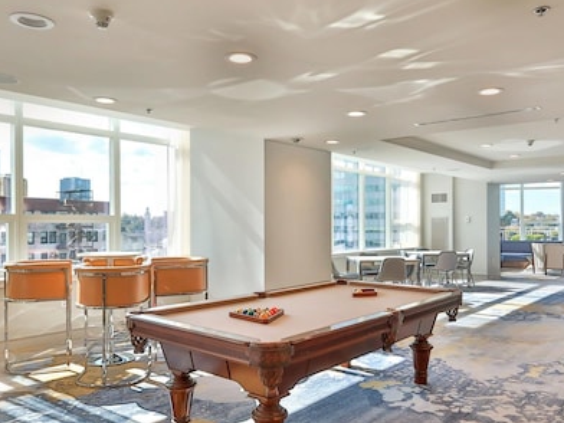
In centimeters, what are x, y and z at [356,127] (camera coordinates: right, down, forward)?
(85, -95, 559)

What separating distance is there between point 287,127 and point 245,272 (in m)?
1.99

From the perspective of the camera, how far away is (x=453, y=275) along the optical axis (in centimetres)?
1103

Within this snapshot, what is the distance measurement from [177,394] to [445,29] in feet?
8.78

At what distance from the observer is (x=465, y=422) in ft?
9.88

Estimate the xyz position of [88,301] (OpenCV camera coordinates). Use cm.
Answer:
(-158, 75, 416)

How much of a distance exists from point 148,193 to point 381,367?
4020 millimetres

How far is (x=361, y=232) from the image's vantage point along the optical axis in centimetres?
1118

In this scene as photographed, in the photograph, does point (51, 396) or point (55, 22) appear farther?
point (51, 396)

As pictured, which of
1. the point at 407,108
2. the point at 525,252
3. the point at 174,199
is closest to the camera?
the point at 407,108

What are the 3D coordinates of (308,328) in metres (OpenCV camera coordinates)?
(0.15, 0.66, 2.74)

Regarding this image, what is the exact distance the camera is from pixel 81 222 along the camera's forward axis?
6.14 meters

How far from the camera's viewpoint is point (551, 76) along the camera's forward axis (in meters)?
3.62

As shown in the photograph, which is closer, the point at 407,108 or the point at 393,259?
the point at 407,108

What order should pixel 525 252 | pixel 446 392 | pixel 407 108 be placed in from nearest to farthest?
pixel 446 392 → pixel 407 108 → pixel 525 252

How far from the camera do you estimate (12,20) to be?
2.88m

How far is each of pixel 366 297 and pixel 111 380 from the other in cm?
219

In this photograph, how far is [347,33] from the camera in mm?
2938

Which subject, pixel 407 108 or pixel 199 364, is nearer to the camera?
pixel 199 364

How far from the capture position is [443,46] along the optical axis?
3.09m

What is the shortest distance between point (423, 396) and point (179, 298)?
392 cm

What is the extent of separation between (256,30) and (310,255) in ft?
14.8

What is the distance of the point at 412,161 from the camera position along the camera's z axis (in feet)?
30.1
